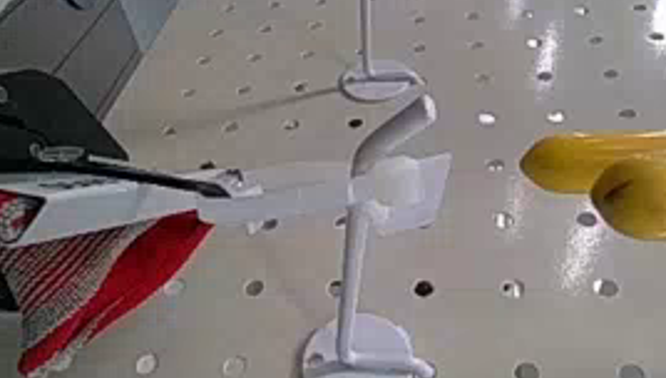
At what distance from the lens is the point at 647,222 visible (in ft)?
0.214

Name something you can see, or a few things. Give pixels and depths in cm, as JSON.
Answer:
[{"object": "white hook", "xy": [351, 264], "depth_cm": 11.8}]

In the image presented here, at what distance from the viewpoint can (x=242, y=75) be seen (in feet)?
0.918

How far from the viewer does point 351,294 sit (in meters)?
0.128

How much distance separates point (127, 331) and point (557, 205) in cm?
15.7

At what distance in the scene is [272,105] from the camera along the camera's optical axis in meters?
0.258

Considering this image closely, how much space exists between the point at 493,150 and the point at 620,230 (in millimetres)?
153

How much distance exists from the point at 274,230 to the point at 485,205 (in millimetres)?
79

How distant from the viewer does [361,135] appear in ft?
0.772

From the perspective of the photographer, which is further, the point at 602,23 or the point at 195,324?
the point at 602,23

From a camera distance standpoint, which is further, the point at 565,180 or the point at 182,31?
the point at 182,31

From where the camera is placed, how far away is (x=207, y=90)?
0.899 ft

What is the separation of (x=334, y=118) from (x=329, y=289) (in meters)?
0.091

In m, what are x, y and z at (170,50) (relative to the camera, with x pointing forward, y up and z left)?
(0.307, 0.078, 0.092)

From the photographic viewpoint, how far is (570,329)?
0.161 m

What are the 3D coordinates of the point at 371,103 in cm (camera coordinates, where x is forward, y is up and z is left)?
(24.9, 4.0, -1.8)

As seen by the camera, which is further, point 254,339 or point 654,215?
point 254,339

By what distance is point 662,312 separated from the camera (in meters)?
0.160
